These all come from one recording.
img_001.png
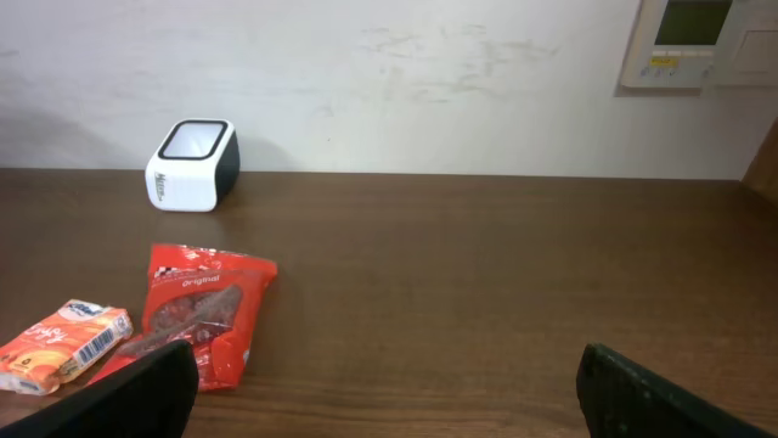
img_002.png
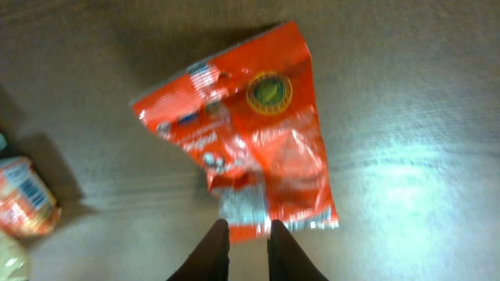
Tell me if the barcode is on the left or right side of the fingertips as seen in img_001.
left
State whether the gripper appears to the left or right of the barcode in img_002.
right
